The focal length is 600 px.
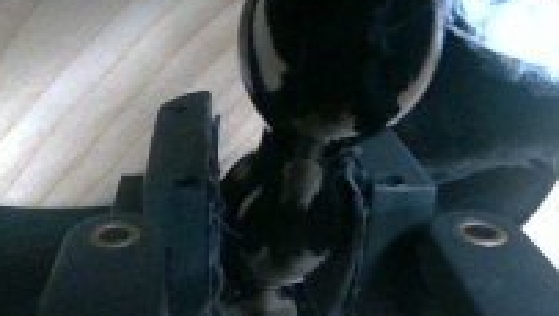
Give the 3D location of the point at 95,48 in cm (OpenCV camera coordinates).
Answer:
(-4.9, -2.9, 15.4)

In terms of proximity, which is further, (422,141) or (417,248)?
(422,141)

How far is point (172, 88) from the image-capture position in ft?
0.49

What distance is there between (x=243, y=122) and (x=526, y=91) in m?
0.07

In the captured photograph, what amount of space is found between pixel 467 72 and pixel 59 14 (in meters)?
0.11

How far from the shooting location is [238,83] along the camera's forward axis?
0.15 meters

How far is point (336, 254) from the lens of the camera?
88mm

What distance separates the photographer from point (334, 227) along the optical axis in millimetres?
87

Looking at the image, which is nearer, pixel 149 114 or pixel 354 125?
pixel 354 125

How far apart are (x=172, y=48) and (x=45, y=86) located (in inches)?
1.36

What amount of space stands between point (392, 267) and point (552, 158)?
0.09 m

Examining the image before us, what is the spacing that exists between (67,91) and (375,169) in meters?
0.09

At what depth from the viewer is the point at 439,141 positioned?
137mm

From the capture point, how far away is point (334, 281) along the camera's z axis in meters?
0.09

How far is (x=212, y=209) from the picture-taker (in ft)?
0.28

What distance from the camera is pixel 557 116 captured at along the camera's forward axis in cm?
15.3

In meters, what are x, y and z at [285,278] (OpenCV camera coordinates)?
(0.001, 0.018, 0.091)

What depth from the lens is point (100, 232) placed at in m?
0.07

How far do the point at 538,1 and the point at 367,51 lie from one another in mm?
95

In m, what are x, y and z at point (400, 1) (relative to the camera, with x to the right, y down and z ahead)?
(0.012, -0.016, 0.063)

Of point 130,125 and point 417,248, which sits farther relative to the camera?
point 130,125
